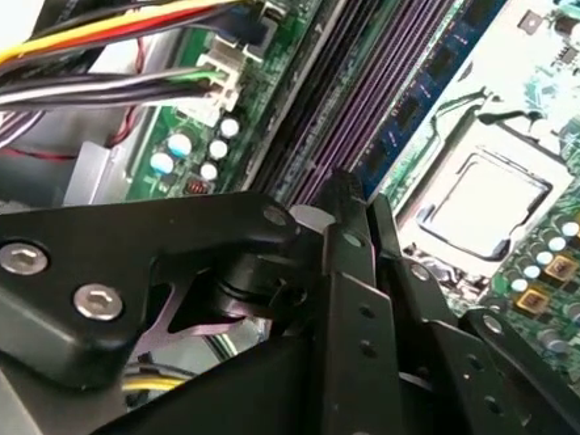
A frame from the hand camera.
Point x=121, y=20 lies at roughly 12 centimeters from the camera.
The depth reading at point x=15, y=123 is 14 centimeters.
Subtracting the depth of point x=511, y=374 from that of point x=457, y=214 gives 9 centimeters.
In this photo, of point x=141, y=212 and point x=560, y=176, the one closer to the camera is point x=141, y=212.
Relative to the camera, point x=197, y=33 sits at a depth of 17 centimeters.
